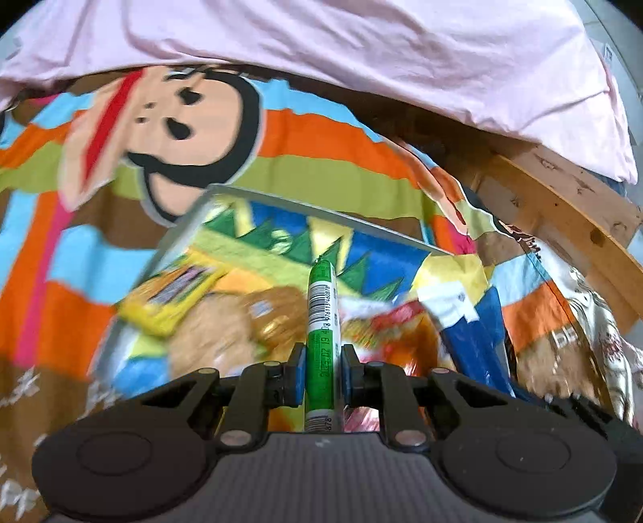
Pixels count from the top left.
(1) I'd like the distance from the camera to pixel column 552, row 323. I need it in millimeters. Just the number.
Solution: 286
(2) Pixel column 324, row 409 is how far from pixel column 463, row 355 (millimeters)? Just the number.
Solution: 129
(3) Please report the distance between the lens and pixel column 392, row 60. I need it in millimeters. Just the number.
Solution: 397
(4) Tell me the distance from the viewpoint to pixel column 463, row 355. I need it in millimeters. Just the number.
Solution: 193
